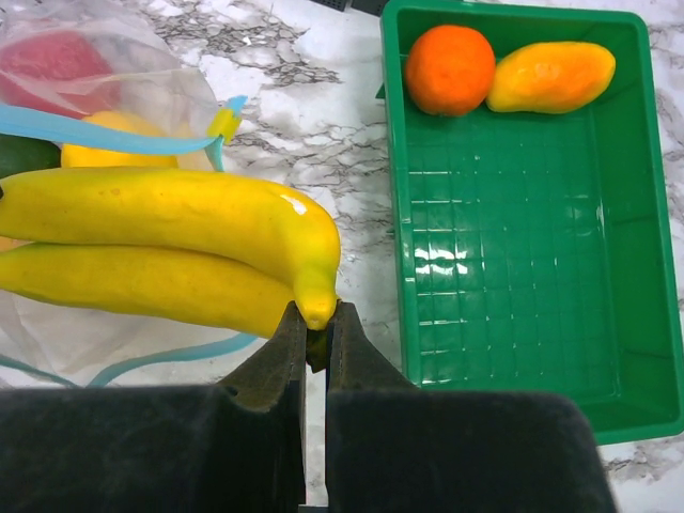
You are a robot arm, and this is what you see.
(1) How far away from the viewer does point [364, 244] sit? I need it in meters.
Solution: Approximately 0.378 m.
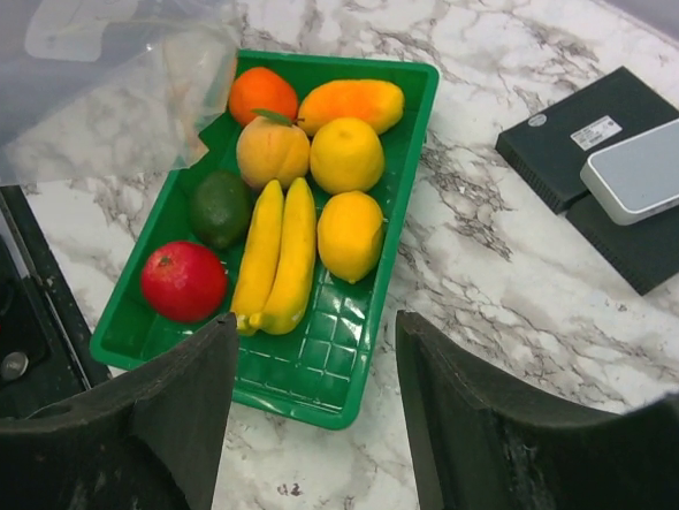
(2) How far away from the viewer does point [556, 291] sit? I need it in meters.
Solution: Approximately 0.415 m.
